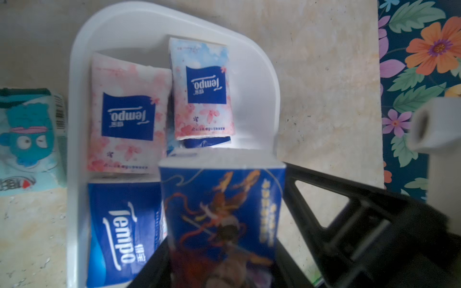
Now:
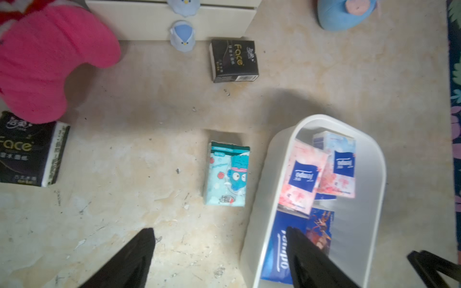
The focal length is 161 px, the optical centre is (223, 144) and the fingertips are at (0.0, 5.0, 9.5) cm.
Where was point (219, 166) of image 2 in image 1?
out of view
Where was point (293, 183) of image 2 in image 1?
[111, 134]
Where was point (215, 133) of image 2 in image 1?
out of view
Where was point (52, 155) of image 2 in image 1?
out of view
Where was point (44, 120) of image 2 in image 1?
out of view
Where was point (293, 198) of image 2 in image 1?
[120, 156]
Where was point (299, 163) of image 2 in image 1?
[111, 97]
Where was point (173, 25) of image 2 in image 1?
out of view
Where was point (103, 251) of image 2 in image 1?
out of view
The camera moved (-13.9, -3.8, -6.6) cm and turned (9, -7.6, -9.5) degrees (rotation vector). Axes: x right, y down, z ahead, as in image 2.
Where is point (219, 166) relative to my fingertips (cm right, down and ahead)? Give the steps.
Same point in image 1: out of view, so can't triangulate
Depth by eye ≈ 19.7 cm
Right of the camera ≈ -0.5 cm
Down from the camera ≈ 2.5 cm
Offset = (right, down, depth) - fingertips = (-0.5, 2.5, 19.7) - (0.0, 5.0, 9.5) = (-0.5, -2.5, 10.2) cm
Between the fingers? no
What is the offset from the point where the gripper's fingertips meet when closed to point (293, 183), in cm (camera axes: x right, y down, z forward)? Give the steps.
Same point in image 1: (111, 134)
Lens distortion: small
Corrected for the turn = (111, 134) rotated by (-9, 7.6, 9.5) degrees = (141, 144)
Parallax in x = 141 - 293 = -152 px
Pixels from centre = 141 - 223 = -82 px
Depth = (focal length * move right - pixels from centre * move ahead) / parallax = (161 * (-13.9) - (-82) * (-6.6)) / (-152) = (-2237.9 - 541.2) / (-152) = -2779.1 / (-152) = 18.3 cm
Right of the camera ≈ 7.9 cm
Down from the camera ≈ 4.2 cm
Offset = (right, down, depth) - fingertips = (7.9, 4.2, 18.3) - (0.0, 5.0, 9.5) = (7.9, -0.8, 8.8) cm
Between the fingers? no
